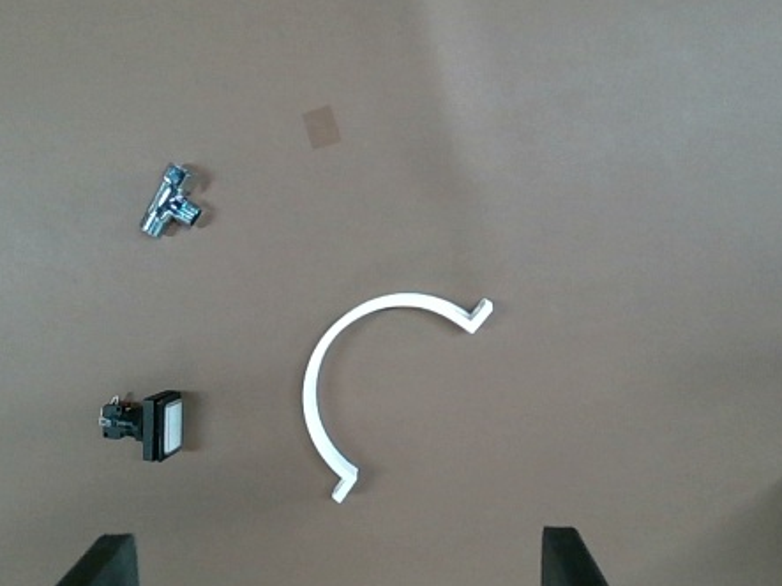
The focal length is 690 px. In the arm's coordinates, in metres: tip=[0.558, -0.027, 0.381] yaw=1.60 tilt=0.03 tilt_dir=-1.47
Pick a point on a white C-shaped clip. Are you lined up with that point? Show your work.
White C-shaped clip: at (470, 322)
Spot straight below the gripper: (390, 320)
Gap right in the picture: about 0.063 m
Gap up in the picture: about -0.002 m
Picture right, in the arm's axes = (cos(yaw), sin(yaw)) = (cos(1.60), sin(1.60)) = (-0.029, 1.000)
Picture up, in the arm's axes = (-sin(yaw), cos(yaw)) = (-1.000, -0.029)
Move = gap right * picture right + gap up * picture up = 0.063 * (-0.029, 1.000) + (-0.002) * (-1.000, -0.029) = (0.000, 0.063) m
Target = tip + move = (0.558, -0.027) + (0.000, 0.063) = (0.558, 0.036) m
Length of the move = sqrt(0.000^2 + 0.063^2) = 0.063 m
Lined up (within 0.02 m)? 0.063 >= 0.02, so no
